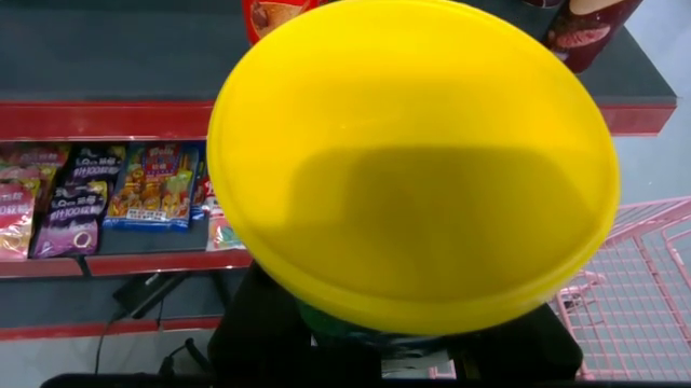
Distance from camera to the pink cart at (638, 291): does it exceed 0.7 m? Return a boolean. Answer: true
depth of the spot at pixel (49, 282) Answer: approx. 1.029 m
Seen from the camera, which is farther off, the spot at pixel (652, 357) or the spot at pixel (57, 70)? Answer: the spot at pixel (652, 357)
What depth does the camera see the spot at pixel (213, 24) at? Answer: approx. 0.407 m
Is the spot at pixel (99, 238) less than 1 m from the camera? Return a boolean. Answer: true
Compute the depth of the spot at pixel (683, 175) in camera coordinates. Answer: approx. 1.583 m
The spot at pixel (91, 27) closer than 0.3 m to the lens? Return a boolean. Answer: false
